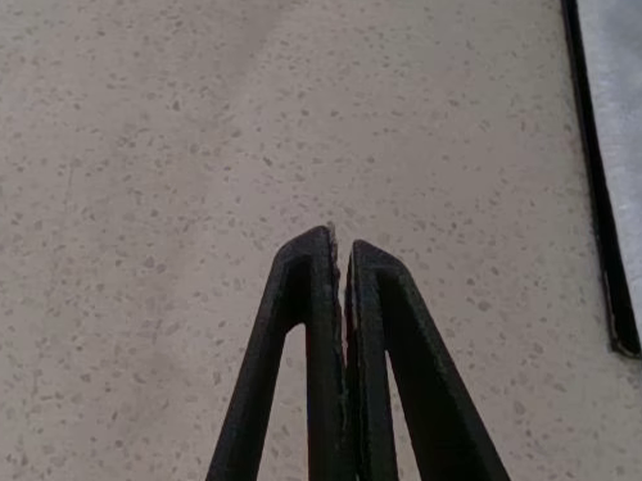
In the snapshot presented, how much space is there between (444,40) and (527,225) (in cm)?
10.1

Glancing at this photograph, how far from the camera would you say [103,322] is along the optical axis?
0.30 meters

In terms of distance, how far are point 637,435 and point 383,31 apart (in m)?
0.20

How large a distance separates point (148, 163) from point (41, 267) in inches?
2.46

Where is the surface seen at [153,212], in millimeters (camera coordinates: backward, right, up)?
(-331, -67, 11)

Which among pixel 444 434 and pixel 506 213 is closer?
pixel 444 434

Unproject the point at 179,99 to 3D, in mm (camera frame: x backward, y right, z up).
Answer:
(-362, -62, 60)

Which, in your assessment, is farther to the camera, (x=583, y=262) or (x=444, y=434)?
(x=583, y=262)

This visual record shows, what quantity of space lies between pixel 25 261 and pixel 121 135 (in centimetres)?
6.9

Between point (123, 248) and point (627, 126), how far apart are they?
0.21 meters

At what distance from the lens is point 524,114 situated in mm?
374

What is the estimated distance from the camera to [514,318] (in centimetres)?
32.2

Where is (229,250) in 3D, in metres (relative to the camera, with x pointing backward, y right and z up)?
(-0.326, -0.036, -0.004)

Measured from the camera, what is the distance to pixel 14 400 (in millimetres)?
287

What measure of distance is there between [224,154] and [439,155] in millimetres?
90

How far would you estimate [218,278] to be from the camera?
319 mm

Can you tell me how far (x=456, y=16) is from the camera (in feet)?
1.31

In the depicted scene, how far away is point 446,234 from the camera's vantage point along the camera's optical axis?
339 mm

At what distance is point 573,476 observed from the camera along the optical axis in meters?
0.29

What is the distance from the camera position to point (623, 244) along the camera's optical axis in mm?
335

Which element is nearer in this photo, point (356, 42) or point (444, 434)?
point (444, 434)
